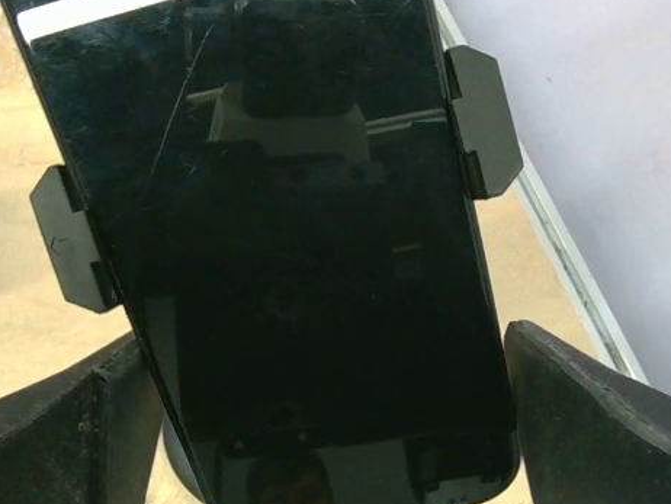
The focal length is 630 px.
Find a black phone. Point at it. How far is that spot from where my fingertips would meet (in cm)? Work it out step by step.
Where the fingertips would meet: pixel (337, 333), depth ≈ 15.0 cm
Black phone: pixel (227, 34), depth ≈ 10.5 cm
Ahead = object depth - fingertip depth = 10.5 - 15.0 = -4.5 cm
Right of the fingertips ≈ -1.8 cm
Down from the fingertips ≈ -5.4 cm
Total distance = √(ahead² + right² + down²) = √((-4.5)² + (-1.8)² + (-5.4)²) = 7.3 cm
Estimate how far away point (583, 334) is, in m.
0.437
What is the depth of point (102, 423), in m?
0.108
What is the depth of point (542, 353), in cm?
12.3
